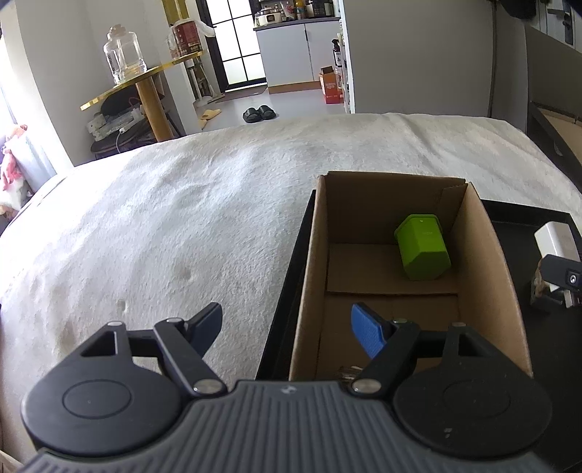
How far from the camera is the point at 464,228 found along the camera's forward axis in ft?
0.687

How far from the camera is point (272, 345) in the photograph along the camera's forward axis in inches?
8.49

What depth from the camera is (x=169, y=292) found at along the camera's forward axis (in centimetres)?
29.1

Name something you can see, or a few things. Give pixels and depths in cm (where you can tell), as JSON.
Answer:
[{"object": "white blanket", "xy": [164, 226], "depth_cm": 39.4}, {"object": "box", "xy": [309, 275]}, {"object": "charger", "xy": [553, 239]}]

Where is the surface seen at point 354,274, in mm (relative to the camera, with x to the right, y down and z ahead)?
(66, 33, 257)

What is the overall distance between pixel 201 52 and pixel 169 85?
0.756 metres

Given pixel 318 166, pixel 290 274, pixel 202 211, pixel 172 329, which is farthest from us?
pixel 318 166

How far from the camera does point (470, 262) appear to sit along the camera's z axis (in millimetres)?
195

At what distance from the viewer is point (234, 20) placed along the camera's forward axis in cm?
215.8

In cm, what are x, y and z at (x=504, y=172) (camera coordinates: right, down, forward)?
(38.7, -12.2, 35.2)

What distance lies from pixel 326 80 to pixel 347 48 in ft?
2.283

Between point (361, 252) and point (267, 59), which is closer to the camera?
point (361, 252)

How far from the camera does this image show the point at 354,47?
109.5 centimetres

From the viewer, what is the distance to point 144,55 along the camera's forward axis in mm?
1147

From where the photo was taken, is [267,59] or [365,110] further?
[267,59]

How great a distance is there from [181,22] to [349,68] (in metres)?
0.908

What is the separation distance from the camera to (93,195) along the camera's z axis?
22.54 inches

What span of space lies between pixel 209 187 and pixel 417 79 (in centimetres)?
134.7
